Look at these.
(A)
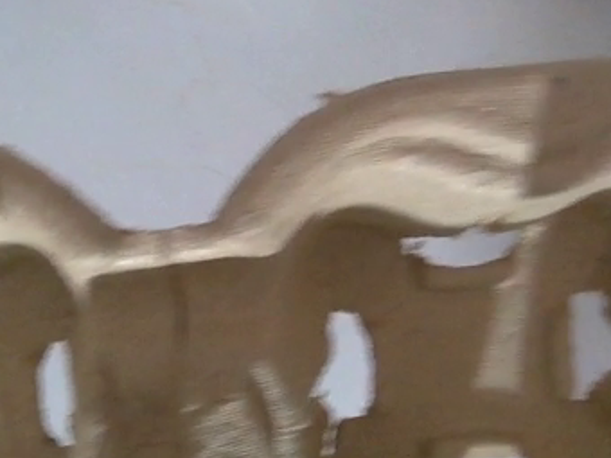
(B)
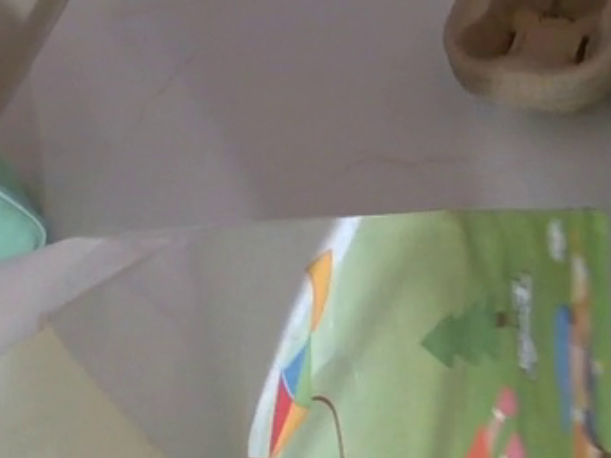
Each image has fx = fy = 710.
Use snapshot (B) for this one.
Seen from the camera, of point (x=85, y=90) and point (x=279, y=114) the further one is point (x=85, y=90).
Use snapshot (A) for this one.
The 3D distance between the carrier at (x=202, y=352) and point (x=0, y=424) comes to 61 mm.
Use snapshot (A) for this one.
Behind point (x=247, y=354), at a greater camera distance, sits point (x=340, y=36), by 260 mm.
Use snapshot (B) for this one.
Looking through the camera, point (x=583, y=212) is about 441 mm away.
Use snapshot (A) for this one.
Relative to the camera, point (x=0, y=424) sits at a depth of 137 mm.
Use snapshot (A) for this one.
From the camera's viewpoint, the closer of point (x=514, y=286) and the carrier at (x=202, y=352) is the carrier at (x=202, y=352).
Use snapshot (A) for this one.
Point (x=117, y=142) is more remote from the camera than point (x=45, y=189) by 248 mm.
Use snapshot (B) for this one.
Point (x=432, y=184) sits 491 mm from the camera.
